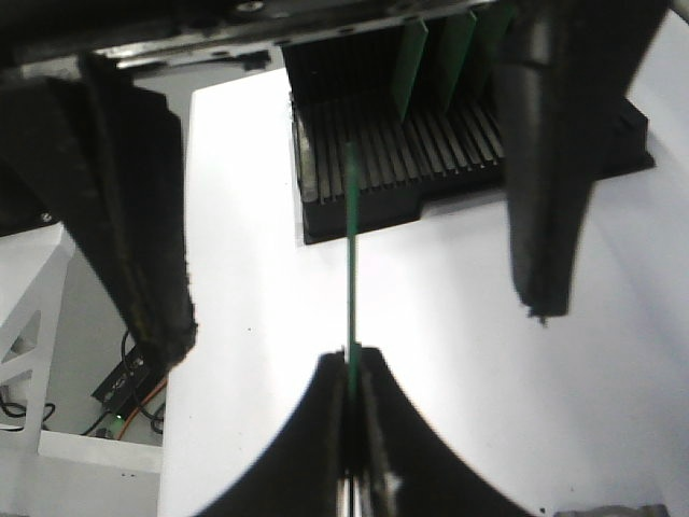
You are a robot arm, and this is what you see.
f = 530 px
Please verify whether the lens is less than 40cm from the point at (30, 359). (yes/no)
no
Report the depth value at the point at (182, 488). I need it in cm.
31.8
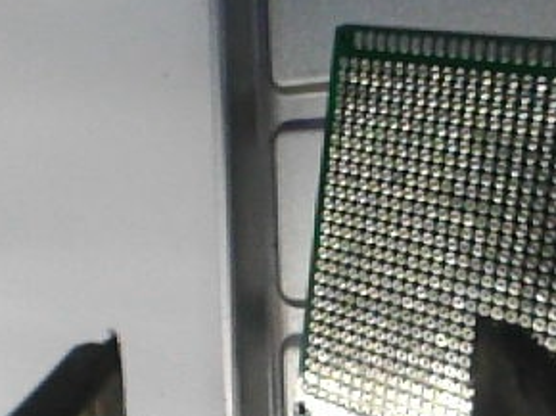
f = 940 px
Please verify whether the lens is less than 50cm from the silver tray located at (246, 284). (yes/no)
yes
Report the depth value at the point at (96, 102). I need it in cm.
24.1
